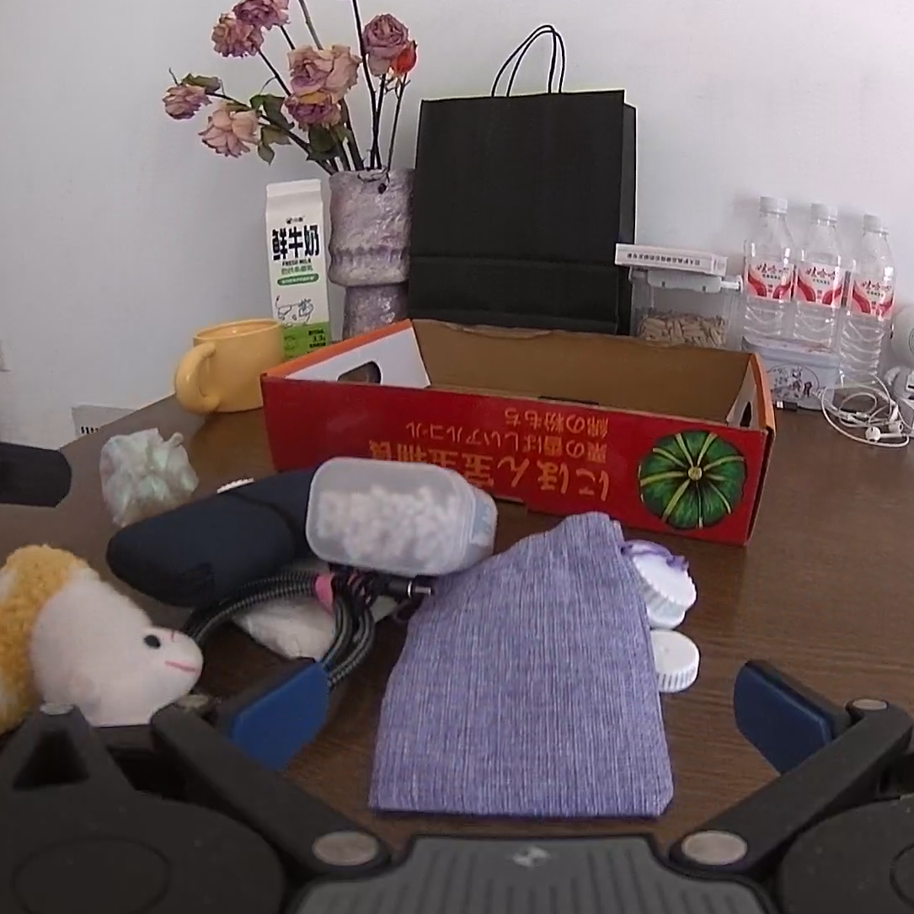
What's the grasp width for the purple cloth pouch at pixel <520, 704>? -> approx. 3.7 in
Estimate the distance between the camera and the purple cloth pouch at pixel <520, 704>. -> approx. 8.2 in
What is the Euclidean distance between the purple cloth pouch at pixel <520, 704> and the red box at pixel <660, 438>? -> approx. 6.9 in
